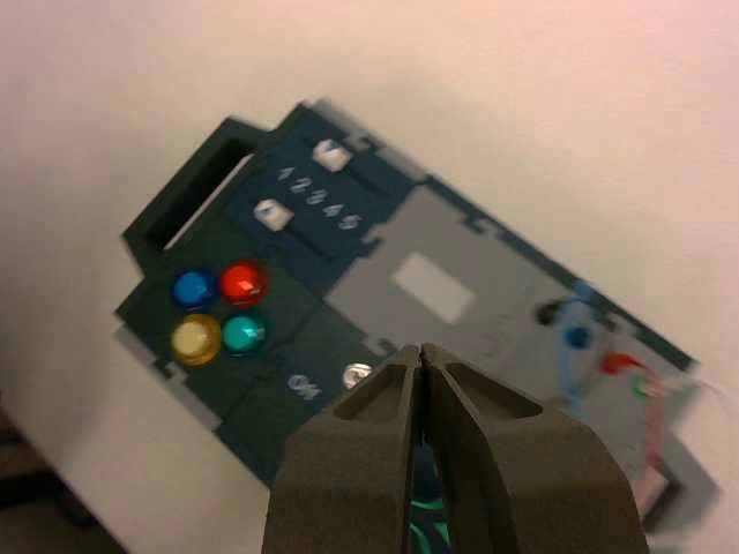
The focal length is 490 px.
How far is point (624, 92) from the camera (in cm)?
41.1
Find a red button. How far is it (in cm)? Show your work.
Pixel: (244, 276)
Opposite edges: (219, 283), (266, 283)
Size in pixels = 266 − 219 = 47 px
True size ≈ 3.0 cm
Distance = focal length × true size / size in pixels = 490 × 3.0 / 47 = 31.3 cm
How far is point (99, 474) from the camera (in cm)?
39.9
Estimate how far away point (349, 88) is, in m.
0.446
